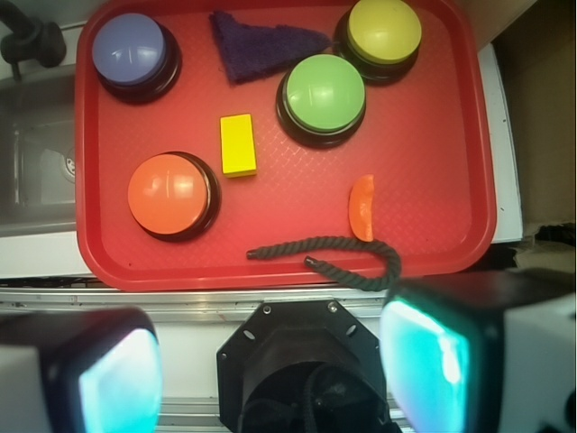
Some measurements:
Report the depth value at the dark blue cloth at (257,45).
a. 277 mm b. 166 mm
a
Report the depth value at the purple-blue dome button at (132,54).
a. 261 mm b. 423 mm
a
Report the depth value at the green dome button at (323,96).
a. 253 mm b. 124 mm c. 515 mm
a
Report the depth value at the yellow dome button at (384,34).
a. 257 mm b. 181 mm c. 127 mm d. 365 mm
a
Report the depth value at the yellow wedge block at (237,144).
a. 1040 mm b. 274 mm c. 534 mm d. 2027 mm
b
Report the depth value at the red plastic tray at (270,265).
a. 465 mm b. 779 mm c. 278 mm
c
